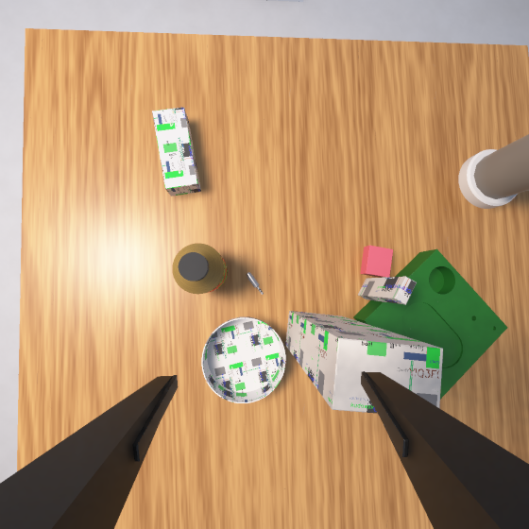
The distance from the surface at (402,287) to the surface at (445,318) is 128 millimetres.
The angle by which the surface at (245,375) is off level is 0°.
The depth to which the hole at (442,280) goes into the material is 23 millimetres.
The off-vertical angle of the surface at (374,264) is 90°.
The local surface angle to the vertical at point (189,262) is 90°.
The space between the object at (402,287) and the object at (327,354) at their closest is 40 millimetres.
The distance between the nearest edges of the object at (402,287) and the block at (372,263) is 5 millimetres.
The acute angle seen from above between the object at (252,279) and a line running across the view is 55°.
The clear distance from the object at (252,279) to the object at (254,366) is 35 millimetres.
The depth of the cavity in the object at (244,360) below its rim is 30 millimetres.
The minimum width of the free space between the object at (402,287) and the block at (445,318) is 6 millimetres.
